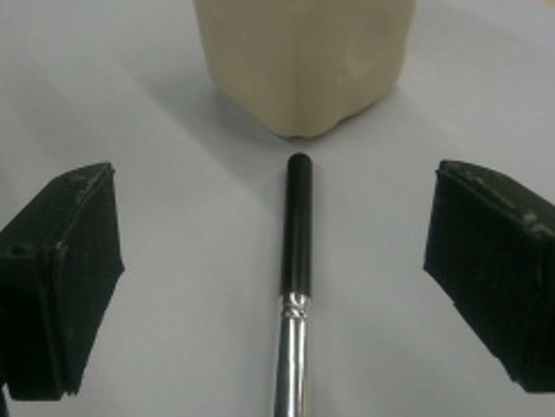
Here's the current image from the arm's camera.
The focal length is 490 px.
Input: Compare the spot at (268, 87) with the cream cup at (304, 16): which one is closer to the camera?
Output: The cream cup at (304, 16) is nearer the lens.
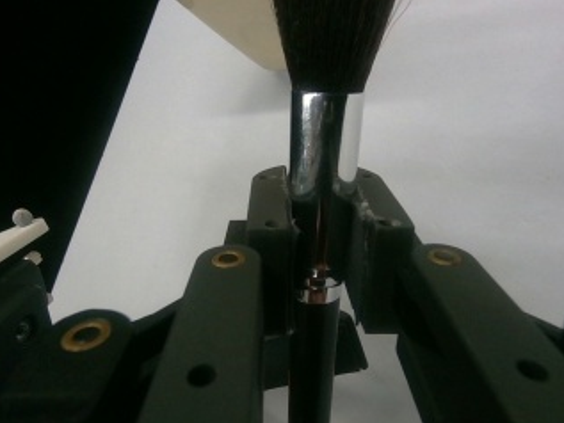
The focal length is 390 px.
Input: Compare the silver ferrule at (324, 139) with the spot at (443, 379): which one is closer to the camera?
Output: The spot at (443, 379) is nearer the lens.
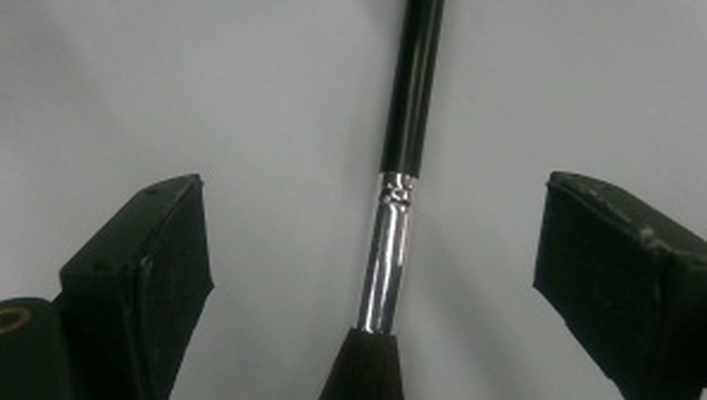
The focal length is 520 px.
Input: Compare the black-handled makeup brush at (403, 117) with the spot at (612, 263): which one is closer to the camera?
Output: The spot at (612, 263) is nearer the lens.
